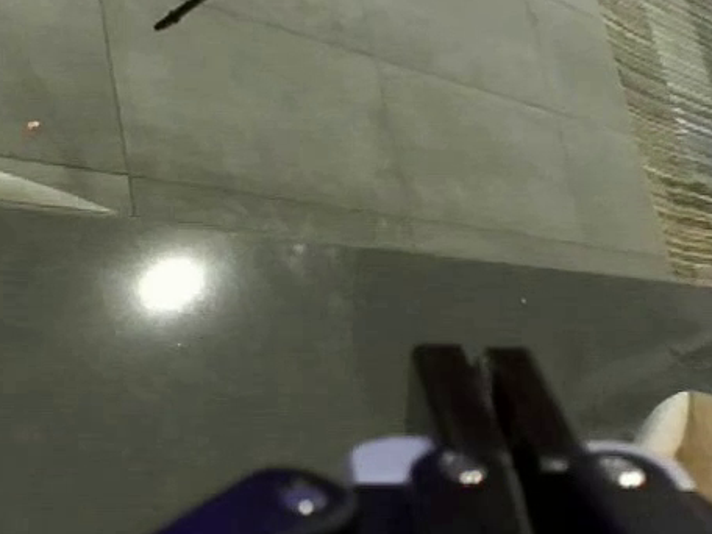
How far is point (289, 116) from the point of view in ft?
5.808

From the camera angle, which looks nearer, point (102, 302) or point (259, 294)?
point (102, 302)

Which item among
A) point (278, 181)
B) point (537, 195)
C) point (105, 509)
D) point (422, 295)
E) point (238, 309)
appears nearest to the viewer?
point (105, 509)

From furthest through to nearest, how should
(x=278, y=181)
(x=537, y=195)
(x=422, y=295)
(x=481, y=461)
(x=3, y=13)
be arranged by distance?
(x=537, y=195), (x=278, y=181), (x=3, y=13), (x=422, y=295), (x=481, y=461)

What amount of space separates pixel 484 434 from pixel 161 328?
182 millimetres

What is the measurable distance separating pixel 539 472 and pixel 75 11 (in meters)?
1.459

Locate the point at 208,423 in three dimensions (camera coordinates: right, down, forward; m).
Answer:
(-0.040, 0.042, 0.305)

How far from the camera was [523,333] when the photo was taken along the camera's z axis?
1.433 ft

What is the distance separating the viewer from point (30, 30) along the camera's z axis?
4.658 ft

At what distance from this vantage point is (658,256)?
2.641 m

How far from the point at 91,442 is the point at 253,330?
0.227 ft

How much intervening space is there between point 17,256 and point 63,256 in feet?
0.043

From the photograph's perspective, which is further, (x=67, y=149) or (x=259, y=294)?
(x=67, y=149)

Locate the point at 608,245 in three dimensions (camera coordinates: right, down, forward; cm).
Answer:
(52.9, -4.3, 246.5)

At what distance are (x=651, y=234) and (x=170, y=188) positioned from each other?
145.0 centimetres

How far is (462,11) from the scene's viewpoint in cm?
230.9

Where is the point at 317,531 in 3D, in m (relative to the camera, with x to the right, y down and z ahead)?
(-0.004, 0.026, 0.111)

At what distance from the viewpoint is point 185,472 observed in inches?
11.54

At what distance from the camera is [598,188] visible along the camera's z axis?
253.1 centimetres

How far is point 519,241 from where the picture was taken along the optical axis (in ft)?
7.188

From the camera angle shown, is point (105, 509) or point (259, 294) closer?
point (105, 509)

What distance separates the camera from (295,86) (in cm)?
180.8

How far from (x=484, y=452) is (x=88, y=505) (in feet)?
0.540
